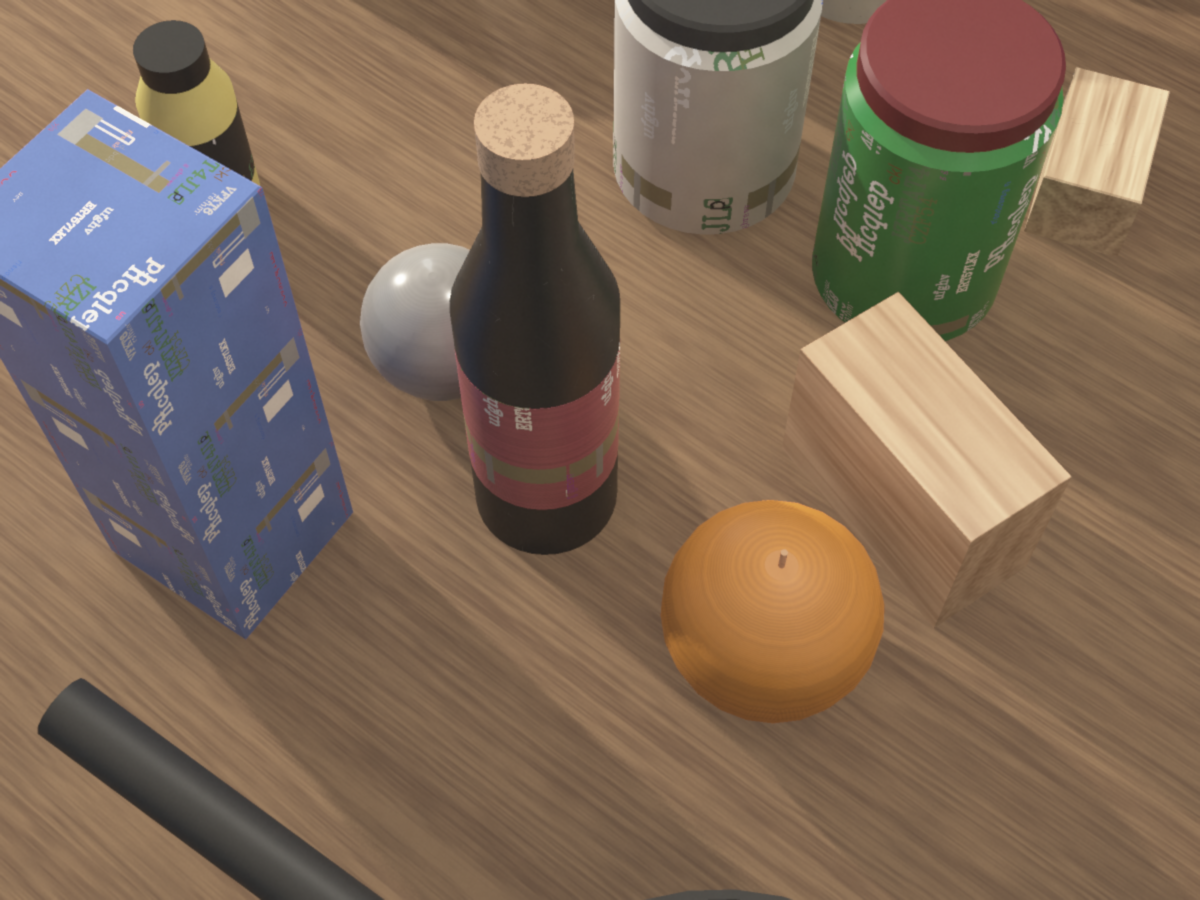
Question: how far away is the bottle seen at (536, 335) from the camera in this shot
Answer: approximately 542 mm

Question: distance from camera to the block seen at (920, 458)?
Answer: approximately 606 mm

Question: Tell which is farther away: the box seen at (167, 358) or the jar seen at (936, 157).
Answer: the jar

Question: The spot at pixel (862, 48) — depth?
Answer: approximately 622 mm

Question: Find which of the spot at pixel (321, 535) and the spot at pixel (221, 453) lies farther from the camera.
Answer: the spot at pixel (321, 535)

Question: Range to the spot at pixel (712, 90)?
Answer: approximately 666 mm

